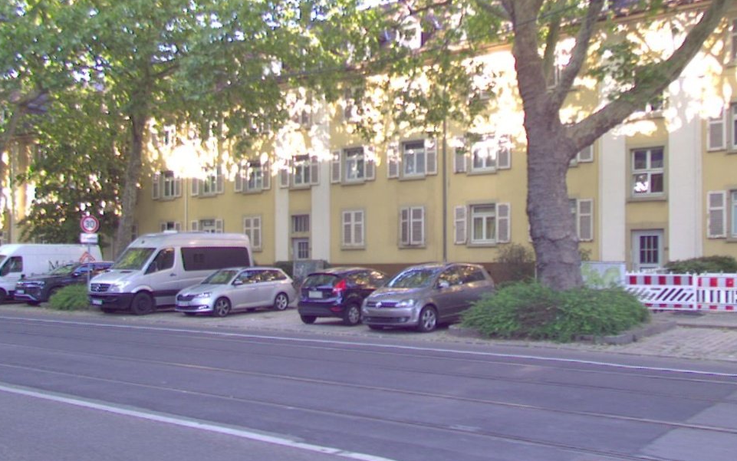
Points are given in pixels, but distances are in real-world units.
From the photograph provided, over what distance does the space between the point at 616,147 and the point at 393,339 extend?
629 inches

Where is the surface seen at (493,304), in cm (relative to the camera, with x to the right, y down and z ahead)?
(274, 158, 1670)

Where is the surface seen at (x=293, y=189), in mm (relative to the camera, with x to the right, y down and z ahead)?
(-3713, -1954, 37923)

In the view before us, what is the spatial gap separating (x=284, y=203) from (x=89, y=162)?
11.7 meters

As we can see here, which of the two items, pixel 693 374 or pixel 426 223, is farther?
pixel 426 223

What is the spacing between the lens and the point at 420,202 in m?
33.5

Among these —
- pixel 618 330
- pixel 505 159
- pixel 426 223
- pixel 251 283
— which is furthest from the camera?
pixel 426 223

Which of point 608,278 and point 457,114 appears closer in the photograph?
point 608,278

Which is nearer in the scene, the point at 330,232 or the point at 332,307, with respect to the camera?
the point at 332,307

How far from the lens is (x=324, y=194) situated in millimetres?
36784

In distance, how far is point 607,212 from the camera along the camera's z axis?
28.2 metres

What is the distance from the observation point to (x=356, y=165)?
36.2 meters

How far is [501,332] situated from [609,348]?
2475mm

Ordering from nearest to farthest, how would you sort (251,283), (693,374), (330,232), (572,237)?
(693,374)
(572,237)
(251,283)
(330,232)

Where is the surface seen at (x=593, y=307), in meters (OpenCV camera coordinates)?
(4.53, 1.51, 15.34)

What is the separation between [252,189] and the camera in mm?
40172

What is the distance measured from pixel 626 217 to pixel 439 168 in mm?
8427

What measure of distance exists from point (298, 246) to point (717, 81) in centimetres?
2020

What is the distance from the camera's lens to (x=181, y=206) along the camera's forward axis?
4334cm

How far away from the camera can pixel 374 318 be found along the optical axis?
1774 cm

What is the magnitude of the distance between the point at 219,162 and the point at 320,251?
8.73 m

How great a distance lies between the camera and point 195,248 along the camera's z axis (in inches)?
1000

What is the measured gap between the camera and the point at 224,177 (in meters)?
41.3
